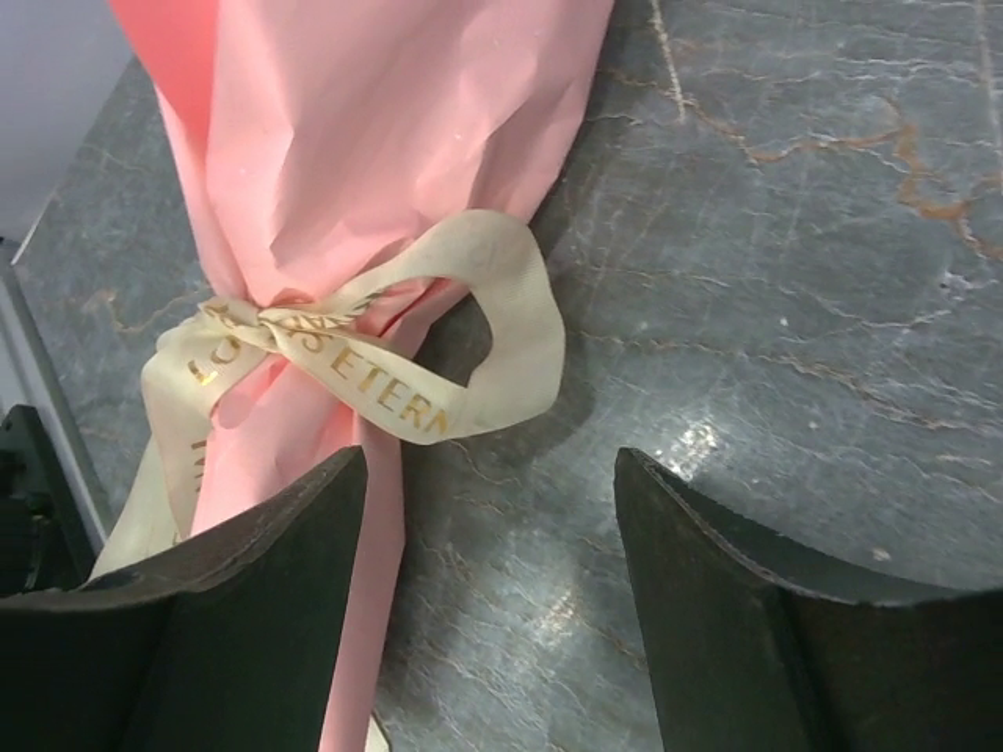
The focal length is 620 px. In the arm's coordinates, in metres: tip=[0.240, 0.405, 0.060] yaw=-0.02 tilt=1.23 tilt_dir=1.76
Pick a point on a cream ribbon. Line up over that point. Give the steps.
Cream ribbon: at (478, 249)
Going straight down, the gripper lands at: (567, 486)
Offset right in the picture ≈ -0.005 m
Offset up in the picture ≈ 0.061 m
Picture right, in the arm's axes = (cos(yaw), sin(yaw)) = (cos(-0.02), sin(-0.02)) = (1.000, -0.020)
Picture up, in the arm's axes = (-sin(yaw), cos(yaw)) = (0.020, 1.000)
Move = offset right × picture right + offset up × picture up = -0.005 × (1.000, -0.020) + 0.061 × (0.020, 1.000) = (-0.004, 0.061) m
New position = tip + move = (0.240, 0.405) + (-0.004, 0.061) = (0.236, 0.466) m
Distance to move = √((-0.004)² + 0.061²) = 0.061 m
Lined up before the move (within 0.02 m)? 0.061 ≥ 0.02, so no
